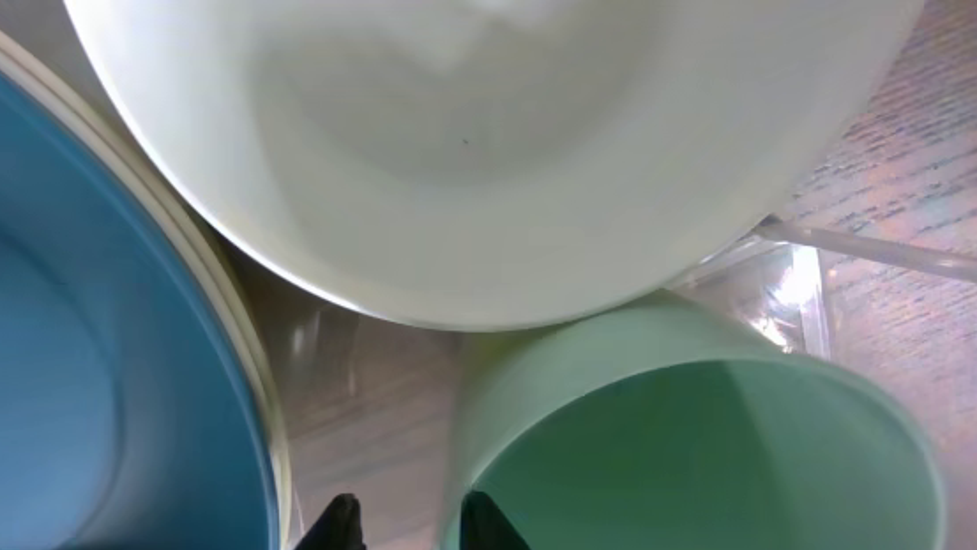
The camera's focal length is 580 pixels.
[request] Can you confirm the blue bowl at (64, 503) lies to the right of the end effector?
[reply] No.
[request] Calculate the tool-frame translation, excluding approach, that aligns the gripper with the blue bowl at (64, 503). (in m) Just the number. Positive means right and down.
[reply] [-0.094, 0.039]
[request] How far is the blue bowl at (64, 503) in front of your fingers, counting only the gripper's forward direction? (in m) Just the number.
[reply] 0.045
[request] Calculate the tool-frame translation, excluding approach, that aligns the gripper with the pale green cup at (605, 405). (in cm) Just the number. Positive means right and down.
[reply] [5.4, 2.1]
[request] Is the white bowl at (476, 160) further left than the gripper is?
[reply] No.
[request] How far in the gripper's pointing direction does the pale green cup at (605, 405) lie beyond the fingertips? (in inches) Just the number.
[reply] 2.5
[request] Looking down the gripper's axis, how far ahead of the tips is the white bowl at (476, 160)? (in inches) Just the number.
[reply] 2.3
